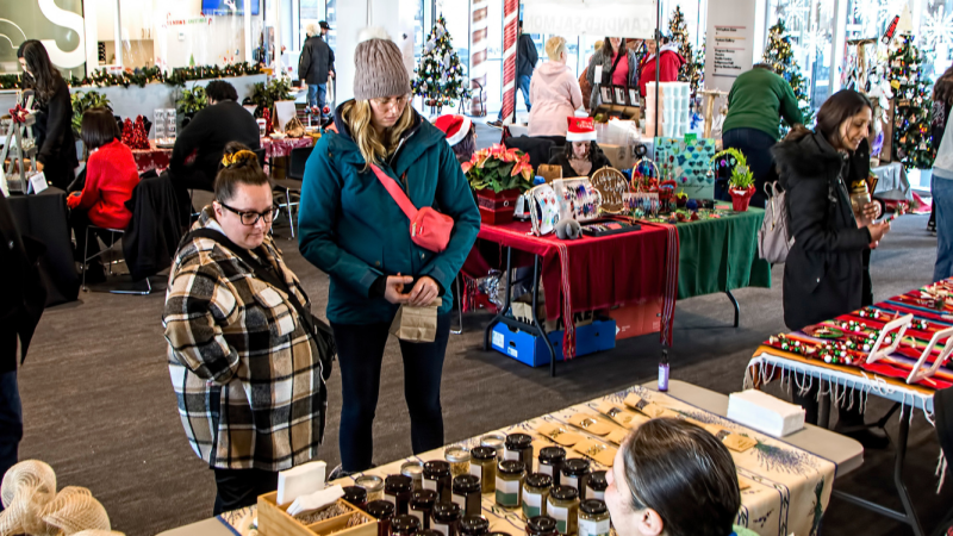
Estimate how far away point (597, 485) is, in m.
1.812
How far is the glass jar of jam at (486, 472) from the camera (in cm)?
193.8
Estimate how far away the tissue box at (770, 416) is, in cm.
232.0
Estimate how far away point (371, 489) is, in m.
1.836
